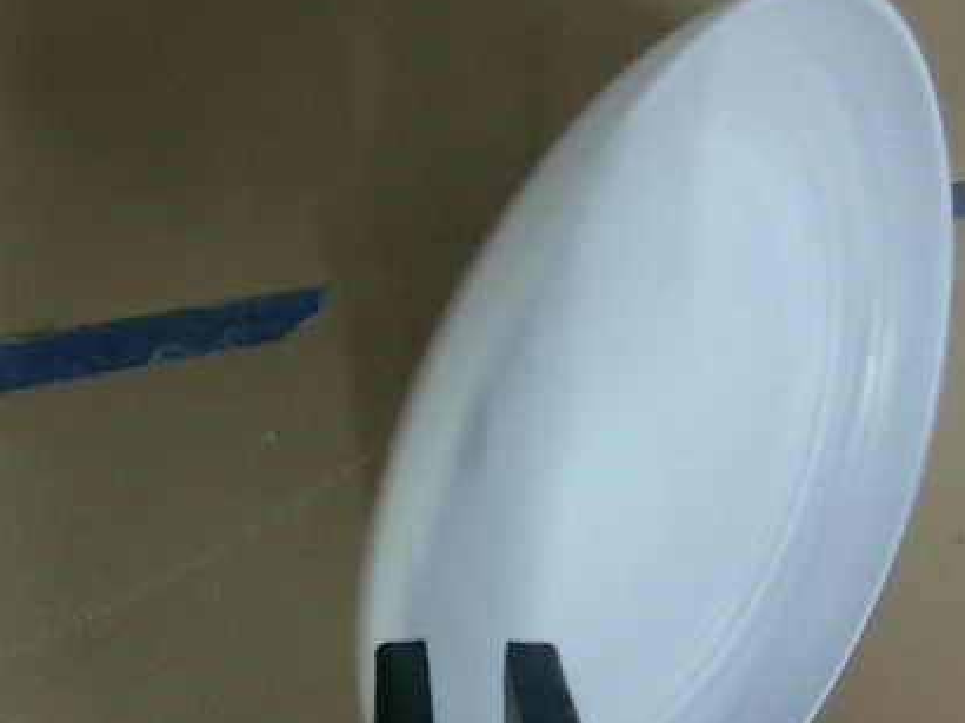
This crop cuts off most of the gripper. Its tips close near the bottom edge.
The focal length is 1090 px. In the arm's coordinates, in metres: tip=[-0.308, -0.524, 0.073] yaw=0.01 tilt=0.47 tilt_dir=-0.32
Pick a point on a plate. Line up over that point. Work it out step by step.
Plate: at (653, 472)
Going straight down, the gripper lands at: (281, 512)
Offset right in the picture: about 0.091 m
Offset up in the picture: about -0.006 m, ignoring height (the point only appears above the landing spot because of the viewpoint)
Picture right, in the arm's axes = (cos(yaw), sin(yaw)) = (cos(0.01), sin(0.01)) = (1.000, 0.010)
Picture up, in the arm's axes = (-sin(yaw), cos(yaw)) = (-0.010, 1.000)
Move = offset right * picture right + offset up * picture up = 0.091 * (1.000, 0.010) + (-0.006) * (-0.010, 1.000) = (0.091, -0.005) m
Target = tip + move = (-0.308, -0.524) + (0.091, -0.005) = (-0.217, -0.529) m
Distance to move = sqrt(0.091^2 + (-0.005)^2) = 0.091 m
Lined up before the move (within 0.02 m)? 0.091 >= 0.02, so no
